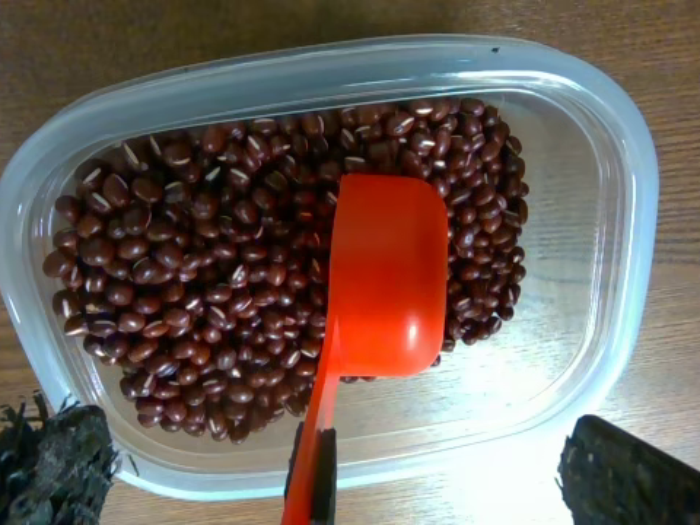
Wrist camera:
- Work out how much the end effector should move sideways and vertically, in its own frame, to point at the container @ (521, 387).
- 85 mm right and 79 mm down.
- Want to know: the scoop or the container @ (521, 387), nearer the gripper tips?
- The scoop.
